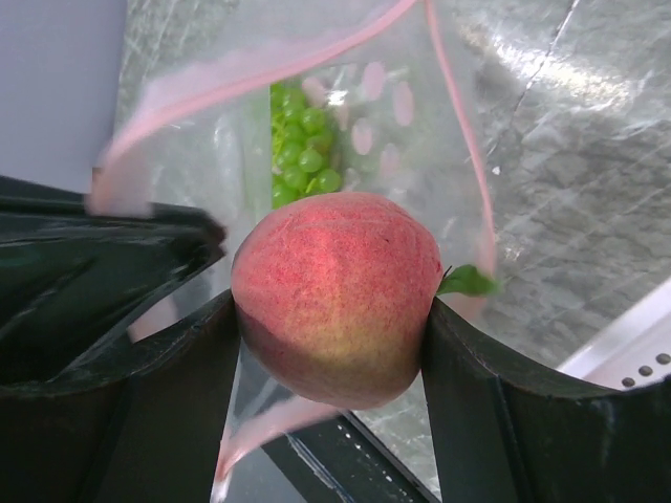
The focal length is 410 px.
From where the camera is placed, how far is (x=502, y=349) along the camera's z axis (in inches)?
3.58

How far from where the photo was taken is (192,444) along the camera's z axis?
0.099 metres

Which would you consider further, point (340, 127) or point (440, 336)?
point (340, 127)

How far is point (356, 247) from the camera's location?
11.4 centimetres

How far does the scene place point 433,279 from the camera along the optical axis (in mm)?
123

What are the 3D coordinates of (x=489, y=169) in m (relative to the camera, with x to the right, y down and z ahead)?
(0.097, -0.053, 0.274)

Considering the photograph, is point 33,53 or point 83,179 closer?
point 33,53

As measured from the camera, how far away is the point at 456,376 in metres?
0.094

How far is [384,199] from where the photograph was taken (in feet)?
0.431

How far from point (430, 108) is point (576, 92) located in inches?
3.64

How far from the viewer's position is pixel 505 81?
258 mm

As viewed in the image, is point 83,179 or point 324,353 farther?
point 83,179

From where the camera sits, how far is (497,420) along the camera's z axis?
6.9cm

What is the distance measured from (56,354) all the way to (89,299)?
26mm

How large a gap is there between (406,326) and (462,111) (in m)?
0.208

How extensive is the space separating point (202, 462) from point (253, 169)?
13.38 inches

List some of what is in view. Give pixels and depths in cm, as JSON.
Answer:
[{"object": "zip-top bag", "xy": [315, 115], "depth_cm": 33.1}]

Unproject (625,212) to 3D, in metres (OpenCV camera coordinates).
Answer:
(0.159, -0.021, 0.231)
